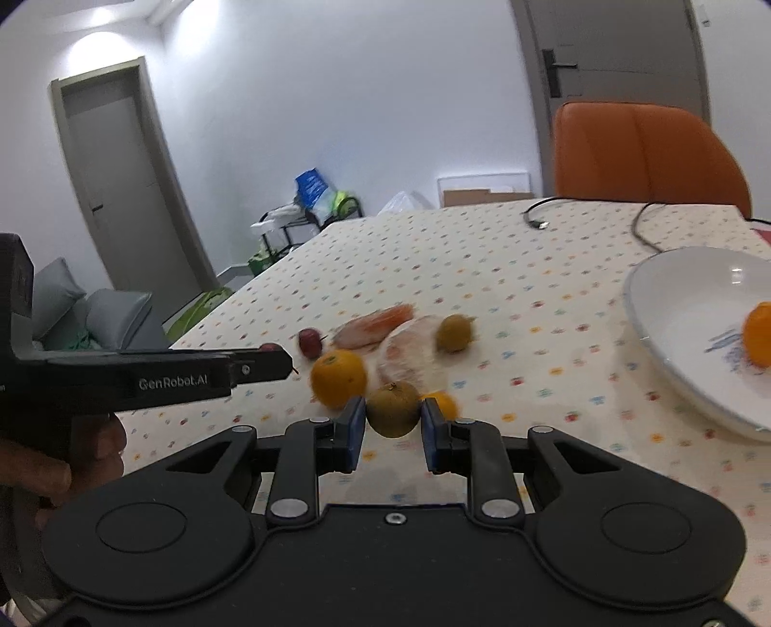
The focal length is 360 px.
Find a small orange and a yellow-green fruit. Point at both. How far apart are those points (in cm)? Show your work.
Small orange: pixel (338, 373), depth ≈ 21.9 cm
Yellow-green fruit: pixel (453, 336), depth ≈ 24.8 cm
Offset across the image ≈ 7.9 cm
Depth offset = 24.8 - 21.9 = 2.9 cm
Distance = √(offset across the image² + depth offset²) = √(7.9² + 2.9²) = 8.4 cm
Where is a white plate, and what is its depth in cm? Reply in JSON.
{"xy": [689, 301], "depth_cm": 21.3}
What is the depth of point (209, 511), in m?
0.051
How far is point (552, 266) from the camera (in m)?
0.321
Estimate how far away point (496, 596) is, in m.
0.037
